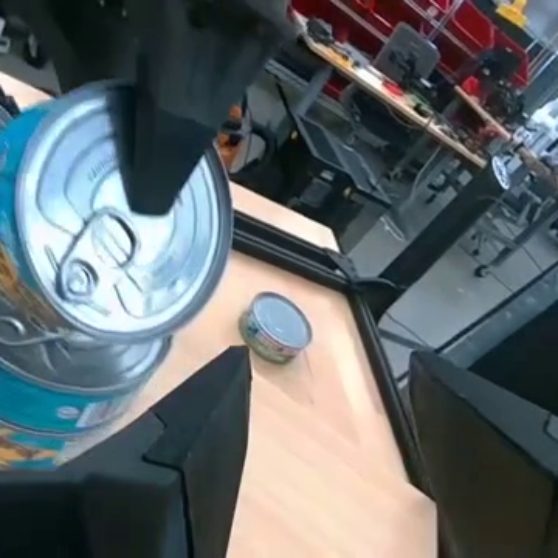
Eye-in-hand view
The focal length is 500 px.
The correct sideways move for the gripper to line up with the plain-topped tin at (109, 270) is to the left.
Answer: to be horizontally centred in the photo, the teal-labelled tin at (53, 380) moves right.
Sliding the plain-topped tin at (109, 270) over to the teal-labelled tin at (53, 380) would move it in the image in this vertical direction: down.
